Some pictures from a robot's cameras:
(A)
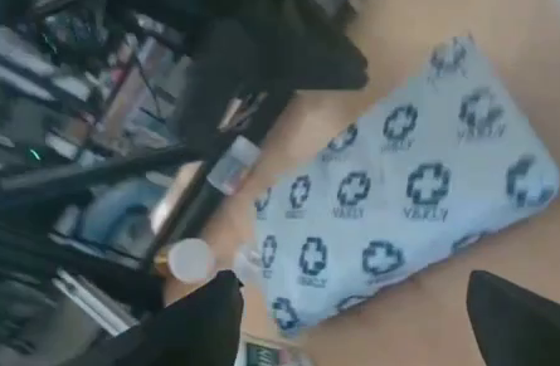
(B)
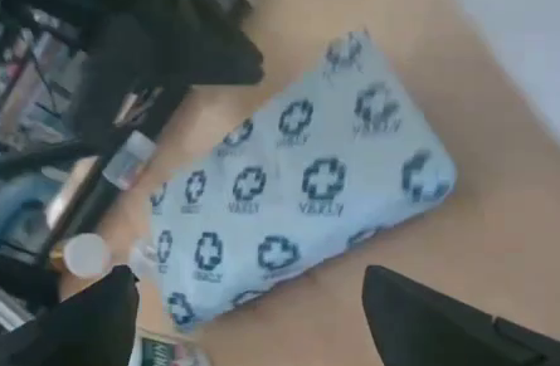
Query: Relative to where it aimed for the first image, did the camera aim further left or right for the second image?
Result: Right
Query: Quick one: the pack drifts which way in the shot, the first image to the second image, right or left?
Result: Left
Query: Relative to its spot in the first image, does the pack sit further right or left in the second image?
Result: Left
